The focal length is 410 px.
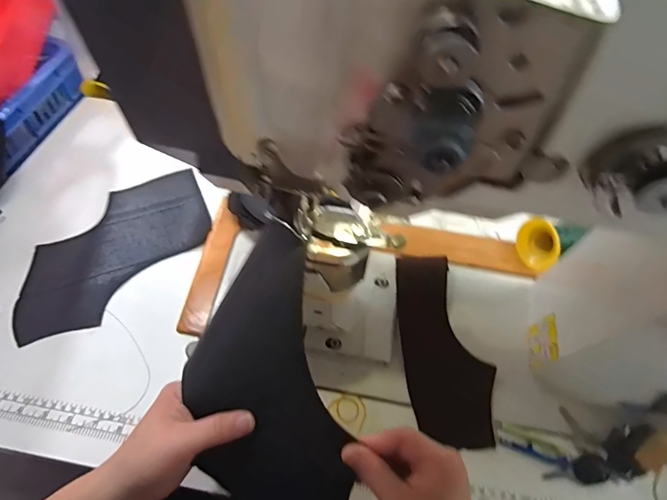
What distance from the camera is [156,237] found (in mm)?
545

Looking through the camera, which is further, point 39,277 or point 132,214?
point 132,214

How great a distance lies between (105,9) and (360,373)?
39.3 centimetres

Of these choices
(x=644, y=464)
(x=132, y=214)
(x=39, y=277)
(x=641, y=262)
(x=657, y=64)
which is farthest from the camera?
(x=132, y=214)

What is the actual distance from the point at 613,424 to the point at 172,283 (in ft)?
1.73

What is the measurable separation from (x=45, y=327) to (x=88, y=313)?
43 mm

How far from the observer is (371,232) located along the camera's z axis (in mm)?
319

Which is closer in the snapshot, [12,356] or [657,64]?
[657,64]

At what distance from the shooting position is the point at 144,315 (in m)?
0.51

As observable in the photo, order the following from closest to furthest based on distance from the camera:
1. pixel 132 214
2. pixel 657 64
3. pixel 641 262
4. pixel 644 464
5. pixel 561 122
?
pixel 657 64 → pixel 561 122 → pixel 641 262 → pixel 644 464 → pixel 132 214

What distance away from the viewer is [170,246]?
0.54 meters

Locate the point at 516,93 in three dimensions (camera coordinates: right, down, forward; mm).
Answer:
(63, -54, 144)

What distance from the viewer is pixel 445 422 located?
43.3 cm

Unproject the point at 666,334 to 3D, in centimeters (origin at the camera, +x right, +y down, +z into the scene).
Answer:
(24.7, 6.3, 31.2)

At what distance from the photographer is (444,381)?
17.89 inches

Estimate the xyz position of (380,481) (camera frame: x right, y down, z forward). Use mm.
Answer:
(34, 166, 298)

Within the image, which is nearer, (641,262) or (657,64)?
(657,64)

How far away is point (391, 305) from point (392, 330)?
0.095 ft

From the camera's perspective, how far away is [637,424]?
1.443ft

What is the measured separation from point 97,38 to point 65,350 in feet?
1.29

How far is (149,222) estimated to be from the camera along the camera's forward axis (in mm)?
559

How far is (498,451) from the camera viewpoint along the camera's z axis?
423 mm

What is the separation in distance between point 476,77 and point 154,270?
47.4 centimetres
